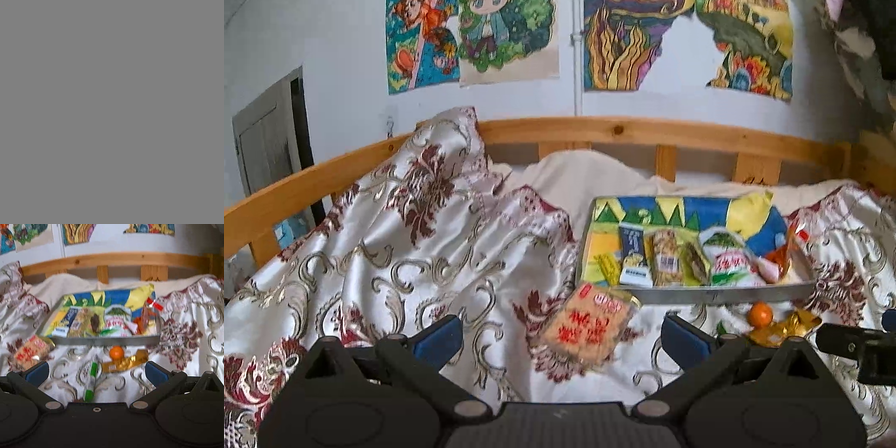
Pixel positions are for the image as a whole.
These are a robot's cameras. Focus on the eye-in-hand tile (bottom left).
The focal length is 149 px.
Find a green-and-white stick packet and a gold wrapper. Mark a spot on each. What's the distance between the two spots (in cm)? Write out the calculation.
Green-and-white stick packet: at (91, 381), depth ≈ 26.8 cm
Gold wrapper: at (125, 362), depth ≈ 29.3 cm
Offset in the image plane ≈ 7.5 cm
Depth offset = 29.3 − 26.8 = 2.5 cm
Straight-line distance = √(offset in the image plane² + depth offset²) = √(7.5² + 2.5²) = 7.9 cm
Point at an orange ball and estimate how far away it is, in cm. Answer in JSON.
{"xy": [116, 352], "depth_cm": 32.4}
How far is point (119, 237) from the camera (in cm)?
57.8
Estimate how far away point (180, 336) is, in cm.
32.6
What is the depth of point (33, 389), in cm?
6.7
